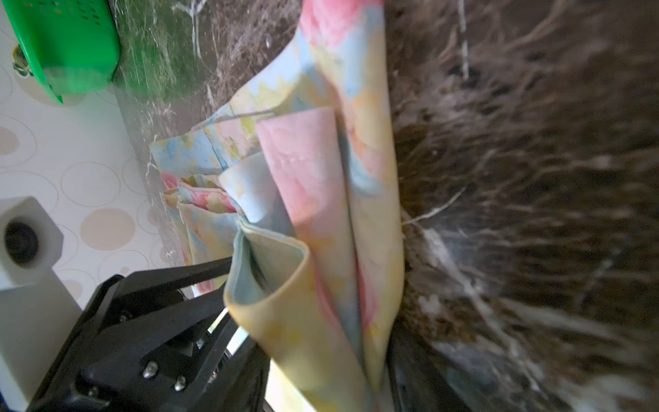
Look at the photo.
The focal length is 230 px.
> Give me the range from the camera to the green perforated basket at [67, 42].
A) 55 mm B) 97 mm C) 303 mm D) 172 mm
C)
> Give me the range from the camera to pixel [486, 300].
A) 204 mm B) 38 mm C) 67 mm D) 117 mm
C)
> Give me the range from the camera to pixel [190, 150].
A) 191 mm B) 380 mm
A)
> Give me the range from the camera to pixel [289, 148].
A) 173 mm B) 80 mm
B)
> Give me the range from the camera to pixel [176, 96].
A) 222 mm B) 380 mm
A)
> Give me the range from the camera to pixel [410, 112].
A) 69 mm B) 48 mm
A)
